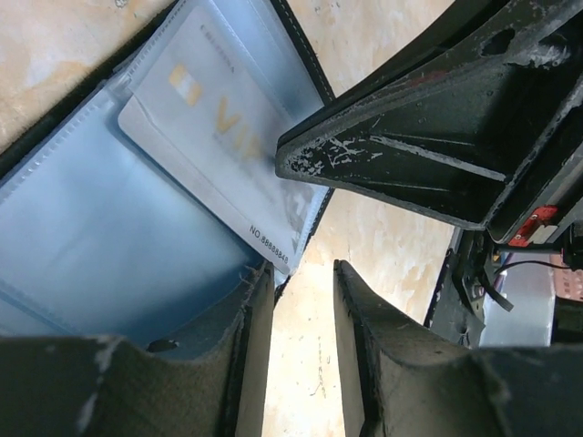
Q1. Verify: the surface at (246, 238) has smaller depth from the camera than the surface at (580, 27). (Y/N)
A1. N.

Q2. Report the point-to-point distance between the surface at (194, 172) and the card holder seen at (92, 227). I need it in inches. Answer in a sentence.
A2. The actual distance between the surface at (194, 172) and the card holder seen at (92, 227) is close to 1.3 inches.

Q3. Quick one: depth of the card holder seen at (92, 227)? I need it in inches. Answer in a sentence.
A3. Measured from the camera, the card holder seen at (92, 227) is 3.9 inches away.

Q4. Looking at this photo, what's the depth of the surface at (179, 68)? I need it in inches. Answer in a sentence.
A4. The distance from the camera to the surface at (179, 68) is 4.7 inches.

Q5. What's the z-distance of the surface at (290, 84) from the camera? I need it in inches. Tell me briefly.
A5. The surface at (290, 84) sits 6.4 inches from the camera.

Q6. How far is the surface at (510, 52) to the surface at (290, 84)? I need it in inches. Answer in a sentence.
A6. The 3D distance between the surface at (510, 52) and the surface at (290, 84) comes to 3.4 inches.

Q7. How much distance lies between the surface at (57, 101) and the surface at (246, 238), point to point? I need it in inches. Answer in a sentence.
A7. Measured in 3D, the distance from the surface at (57, 101) to the surface at (246, 238) is 2.6 inches.

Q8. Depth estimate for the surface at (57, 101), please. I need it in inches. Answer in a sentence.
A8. Relative to the camera, the surface at (57, 101) sits at a depth of 4.0 inches.

